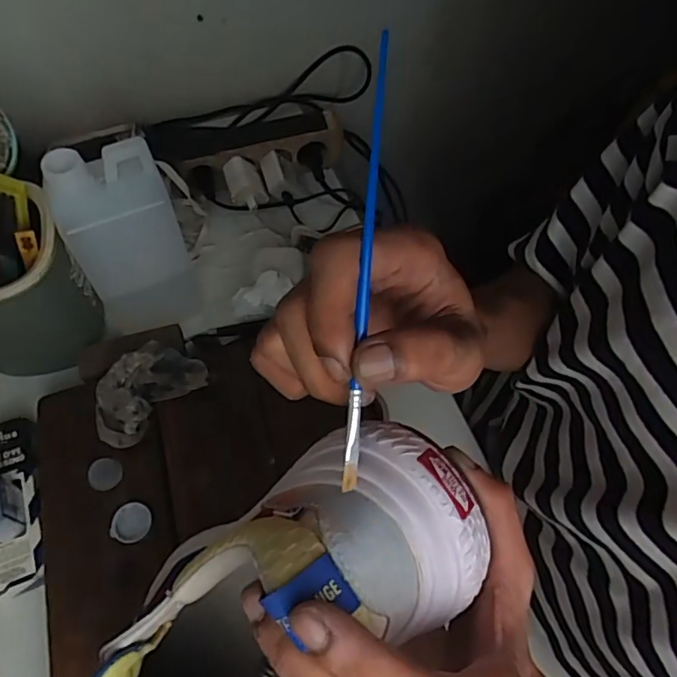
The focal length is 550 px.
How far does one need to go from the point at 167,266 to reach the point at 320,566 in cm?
37.6

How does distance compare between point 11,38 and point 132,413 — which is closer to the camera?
point 132,413

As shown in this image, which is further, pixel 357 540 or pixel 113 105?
pixel 113 105

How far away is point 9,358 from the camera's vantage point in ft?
1.68

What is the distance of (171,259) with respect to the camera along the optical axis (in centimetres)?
49.6

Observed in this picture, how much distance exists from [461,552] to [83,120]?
2.409ft

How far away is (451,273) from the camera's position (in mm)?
238

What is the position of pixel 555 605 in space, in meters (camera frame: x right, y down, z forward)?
(0.156, 0.193, 0.398)

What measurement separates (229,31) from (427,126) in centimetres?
47.3

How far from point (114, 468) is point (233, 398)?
113 mm

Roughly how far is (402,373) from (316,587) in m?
0.08

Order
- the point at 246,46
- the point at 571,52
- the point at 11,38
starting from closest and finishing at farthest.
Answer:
the point at 11,38
the point at 246,46
the point at 571,52

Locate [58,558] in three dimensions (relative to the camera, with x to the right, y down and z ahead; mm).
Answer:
(-222, 174, 436)

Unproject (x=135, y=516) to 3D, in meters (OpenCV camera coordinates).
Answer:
(-0.161, 0.141, 0.437)

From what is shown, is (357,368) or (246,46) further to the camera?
(246,46)

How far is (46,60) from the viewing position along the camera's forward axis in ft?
2.09

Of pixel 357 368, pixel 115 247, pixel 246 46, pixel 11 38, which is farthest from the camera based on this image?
pixel 246 46

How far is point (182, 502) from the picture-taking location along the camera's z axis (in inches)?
18.00

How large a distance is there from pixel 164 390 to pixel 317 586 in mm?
343

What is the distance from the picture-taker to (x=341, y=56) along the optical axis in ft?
2.44

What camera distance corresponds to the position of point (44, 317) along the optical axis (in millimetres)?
506

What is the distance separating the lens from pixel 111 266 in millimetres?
469

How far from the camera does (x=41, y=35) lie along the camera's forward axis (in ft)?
2.00
